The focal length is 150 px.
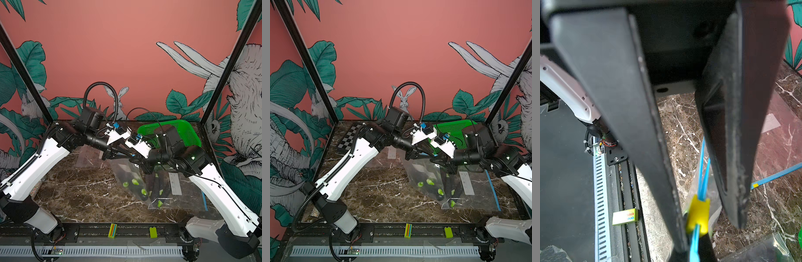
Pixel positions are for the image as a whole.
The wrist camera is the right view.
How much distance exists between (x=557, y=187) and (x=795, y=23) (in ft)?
3.32

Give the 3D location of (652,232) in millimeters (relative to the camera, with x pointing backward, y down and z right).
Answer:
(-397, 252, -47)

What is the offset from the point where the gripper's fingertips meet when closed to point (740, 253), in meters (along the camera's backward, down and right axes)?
(-0.235, 0.225, 0.155)

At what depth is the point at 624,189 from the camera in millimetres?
470

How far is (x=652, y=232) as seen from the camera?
397 mm

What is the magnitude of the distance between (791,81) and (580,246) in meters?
0.86

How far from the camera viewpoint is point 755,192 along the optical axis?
0.38 metres

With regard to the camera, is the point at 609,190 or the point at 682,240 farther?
the point at 609,190

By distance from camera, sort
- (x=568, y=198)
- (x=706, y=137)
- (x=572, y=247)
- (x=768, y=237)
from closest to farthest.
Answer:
(x=706, y=137)
(x=768, y=237)
(x=572, y=247)
(x=568, y=198)

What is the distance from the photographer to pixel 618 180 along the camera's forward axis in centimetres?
48.8

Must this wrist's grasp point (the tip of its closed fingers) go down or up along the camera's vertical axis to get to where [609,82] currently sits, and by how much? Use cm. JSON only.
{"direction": "up", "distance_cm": 6.7}

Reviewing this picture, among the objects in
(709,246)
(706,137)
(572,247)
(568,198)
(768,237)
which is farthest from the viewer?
(568,198)

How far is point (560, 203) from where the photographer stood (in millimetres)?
492

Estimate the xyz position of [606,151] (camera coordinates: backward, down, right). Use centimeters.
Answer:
(-54.0, 6.8, -21.6)

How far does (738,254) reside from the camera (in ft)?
1.08

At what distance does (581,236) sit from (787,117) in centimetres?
71.9

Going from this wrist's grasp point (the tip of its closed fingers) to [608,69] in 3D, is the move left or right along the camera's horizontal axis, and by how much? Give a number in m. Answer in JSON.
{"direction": "left", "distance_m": 0.032}

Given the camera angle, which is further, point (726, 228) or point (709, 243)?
point (726, 228)

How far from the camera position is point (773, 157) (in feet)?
1.35

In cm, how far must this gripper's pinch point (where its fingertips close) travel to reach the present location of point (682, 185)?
35.8

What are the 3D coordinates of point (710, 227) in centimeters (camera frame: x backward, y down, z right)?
(-36.9, 23.6, 10.6)

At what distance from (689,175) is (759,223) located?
0.22 meters

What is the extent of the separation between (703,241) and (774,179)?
1.424 feet

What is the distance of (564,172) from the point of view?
54.3 cm

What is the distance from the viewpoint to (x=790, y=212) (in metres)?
0.34

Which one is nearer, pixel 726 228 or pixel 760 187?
pixel 726 228

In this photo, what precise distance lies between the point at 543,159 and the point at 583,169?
0.17 m
